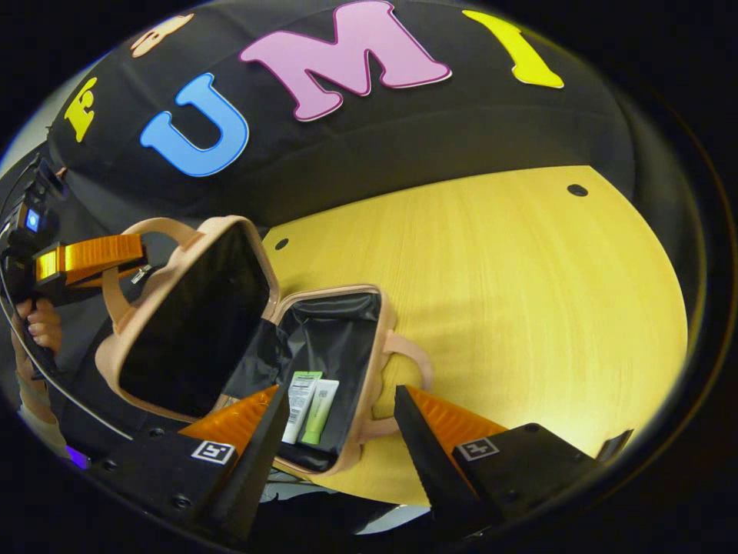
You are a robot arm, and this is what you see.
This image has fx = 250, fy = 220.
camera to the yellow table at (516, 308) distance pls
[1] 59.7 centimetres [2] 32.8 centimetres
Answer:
[2] 32.8 centimetres
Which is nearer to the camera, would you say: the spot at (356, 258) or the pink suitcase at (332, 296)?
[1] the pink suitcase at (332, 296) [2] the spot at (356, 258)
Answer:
[1] the pink suitcase at (332, 296)
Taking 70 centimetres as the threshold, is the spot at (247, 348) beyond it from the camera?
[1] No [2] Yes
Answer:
[1] No
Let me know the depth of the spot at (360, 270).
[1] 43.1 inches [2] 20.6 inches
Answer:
[2] 20.6 inches
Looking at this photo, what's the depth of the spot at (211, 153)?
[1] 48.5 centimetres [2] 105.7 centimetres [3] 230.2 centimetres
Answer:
[1] 48.5 centimetres
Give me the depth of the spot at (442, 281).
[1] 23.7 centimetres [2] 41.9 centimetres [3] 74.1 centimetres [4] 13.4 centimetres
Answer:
[2] 41.9 centimetres
